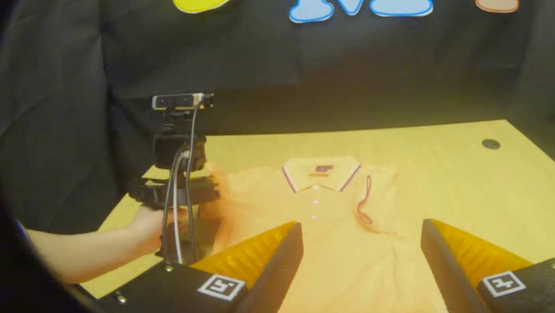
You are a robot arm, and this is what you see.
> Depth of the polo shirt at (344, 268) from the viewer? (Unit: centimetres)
Roughly 33.6 cm from the viewpoint.
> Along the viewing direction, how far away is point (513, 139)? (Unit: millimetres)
About 441 mm.
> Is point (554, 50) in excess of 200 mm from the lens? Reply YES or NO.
YES
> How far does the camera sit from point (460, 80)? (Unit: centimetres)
It's about 49.5 cm away.
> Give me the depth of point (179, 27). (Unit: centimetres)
Somewhere near 59.8 cm.
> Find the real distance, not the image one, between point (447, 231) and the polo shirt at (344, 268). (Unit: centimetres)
They're about 26.6 cm apart.
